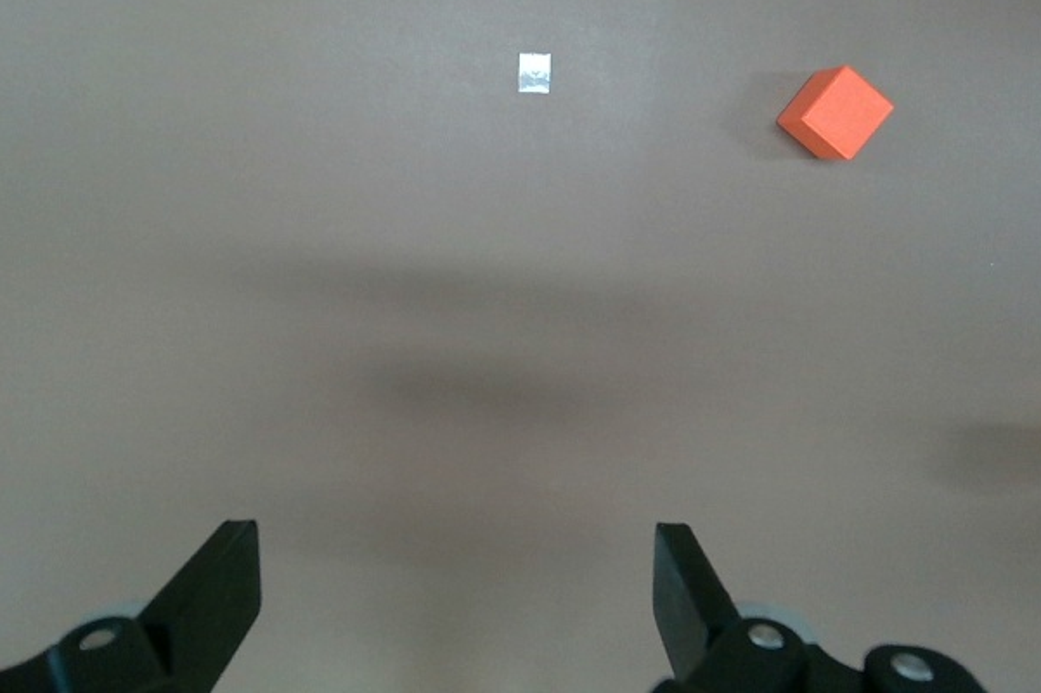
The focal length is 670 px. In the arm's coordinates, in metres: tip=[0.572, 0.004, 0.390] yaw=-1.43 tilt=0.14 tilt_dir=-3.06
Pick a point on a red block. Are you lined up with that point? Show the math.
Red block: at (835, 113)
Going straight down, the gripper lands at: (492, 253)
Error right in the image: about 0.252 m
Error up in the image: about 0.108 m
Image right, in the arm's axes = (cos(yaw), sin(yaw)) = (cos(-1.43), sin(-1.43)) = (0.140, -0.990)
Image up, in the arm's axes = (-sin(yaw), cos(yaw)) = (0.990, 0.140)
Move = error right * image right + error up * image up = 0.252 * (0.140, -0.990) + 0.108 * (0.990, 0.140) = (0.142, -0.234) m
Target = tip + move = (0.572, 0.004) + (0.142, -0.234) = (0.714, -0.230) m
Length of the move = sqrt(0.142^2 + (-0.234)^2) = 0.274 m
Lined up (within 0.02 m)? 0.274 >= 0.02, so no
